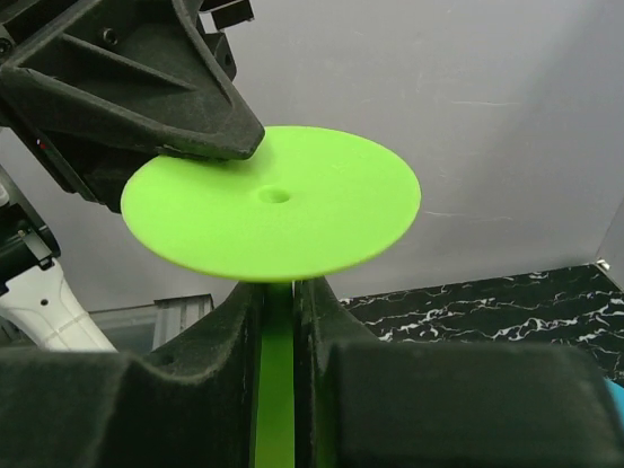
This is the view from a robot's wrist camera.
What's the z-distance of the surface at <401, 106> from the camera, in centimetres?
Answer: 60cm
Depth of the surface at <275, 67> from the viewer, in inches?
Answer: 21in
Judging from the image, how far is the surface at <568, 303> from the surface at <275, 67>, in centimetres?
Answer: 62cm
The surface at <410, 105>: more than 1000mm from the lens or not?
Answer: No
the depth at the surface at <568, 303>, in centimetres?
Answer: 75cm
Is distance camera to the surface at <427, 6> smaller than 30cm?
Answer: No
